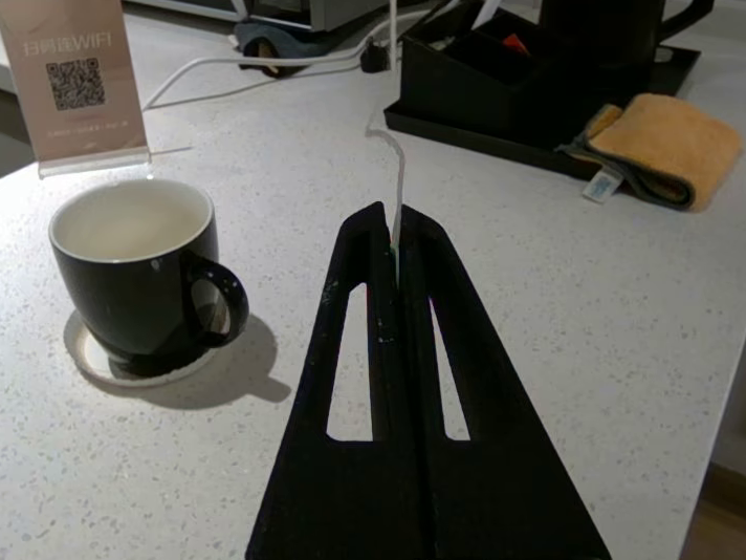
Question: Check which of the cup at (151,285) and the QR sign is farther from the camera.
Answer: QR sign

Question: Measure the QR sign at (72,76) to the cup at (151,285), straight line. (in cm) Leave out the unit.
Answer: 31.0

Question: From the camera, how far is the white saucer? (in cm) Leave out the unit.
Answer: 42.3

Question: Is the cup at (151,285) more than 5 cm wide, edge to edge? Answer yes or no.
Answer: yes

